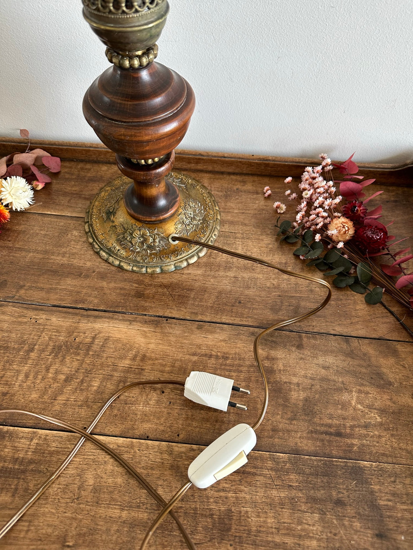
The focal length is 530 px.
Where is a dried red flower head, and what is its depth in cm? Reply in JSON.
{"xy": [370, 238], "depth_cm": 53.4}
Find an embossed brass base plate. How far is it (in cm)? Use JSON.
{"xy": [148, 236], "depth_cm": 54.9}
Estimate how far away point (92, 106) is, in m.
0.46
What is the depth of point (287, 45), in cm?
51.8
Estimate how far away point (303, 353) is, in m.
0.49
